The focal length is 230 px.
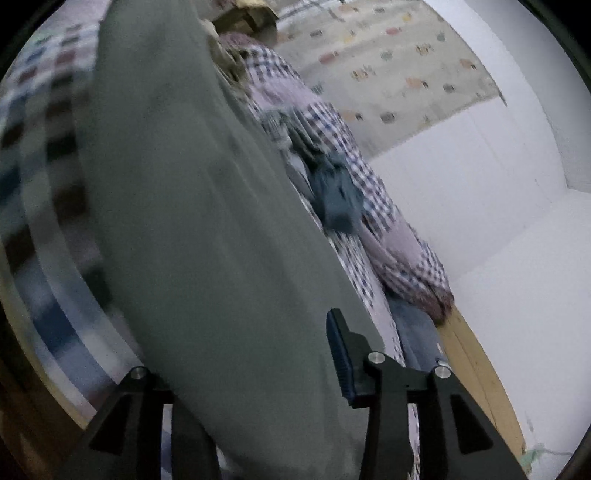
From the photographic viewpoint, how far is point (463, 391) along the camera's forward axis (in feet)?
0.176

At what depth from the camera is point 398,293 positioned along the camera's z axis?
1067mm

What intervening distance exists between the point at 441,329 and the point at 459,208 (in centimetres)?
82.9

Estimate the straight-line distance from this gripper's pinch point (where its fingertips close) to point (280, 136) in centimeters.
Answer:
34.7

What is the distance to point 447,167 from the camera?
1168 mm

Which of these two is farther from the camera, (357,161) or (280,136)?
(357,161)

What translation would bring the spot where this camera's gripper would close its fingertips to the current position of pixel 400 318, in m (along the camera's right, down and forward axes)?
(0.524, 0.263, 0.848)

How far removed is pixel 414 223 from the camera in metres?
1.349

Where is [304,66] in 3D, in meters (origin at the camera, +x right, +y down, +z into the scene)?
(0.088, -1.253, 1.111)

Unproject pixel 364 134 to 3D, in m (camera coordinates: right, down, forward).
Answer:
(0.455, -0.760, 1.226)

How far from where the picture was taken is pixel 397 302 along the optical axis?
1.074 meters

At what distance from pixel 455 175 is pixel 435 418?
1.654m

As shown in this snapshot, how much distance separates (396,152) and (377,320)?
3.695 feet

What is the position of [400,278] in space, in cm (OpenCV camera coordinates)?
(52.1, 10.8, 100.3)

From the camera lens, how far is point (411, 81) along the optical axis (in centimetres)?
101.1

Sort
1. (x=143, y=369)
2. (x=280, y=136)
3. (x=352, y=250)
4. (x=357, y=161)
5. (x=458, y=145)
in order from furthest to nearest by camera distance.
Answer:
(x=458, y=145) → (x=357, y=161) → (x=352, y=250) → (x=280, y=136) → (x=143, y=369)

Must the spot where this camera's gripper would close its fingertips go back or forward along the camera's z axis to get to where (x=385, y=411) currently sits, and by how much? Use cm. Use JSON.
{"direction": "back", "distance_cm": 7.7}

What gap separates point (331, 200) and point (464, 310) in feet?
4.222

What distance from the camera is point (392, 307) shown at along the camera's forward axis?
3.449 feet

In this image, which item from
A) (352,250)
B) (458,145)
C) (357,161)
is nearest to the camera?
(352,250)

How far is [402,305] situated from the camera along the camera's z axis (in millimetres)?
1053

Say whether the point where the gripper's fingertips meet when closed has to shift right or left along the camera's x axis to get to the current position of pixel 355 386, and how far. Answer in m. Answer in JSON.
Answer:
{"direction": "right", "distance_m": 0.021}

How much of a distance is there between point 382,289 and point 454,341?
52.4 cm

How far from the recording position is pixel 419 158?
1.198 m

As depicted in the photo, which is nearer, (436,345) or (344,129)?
(436,345)

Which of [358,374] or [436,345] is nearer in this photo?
[358,374]

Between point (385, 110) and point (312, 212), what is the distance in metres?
1.218
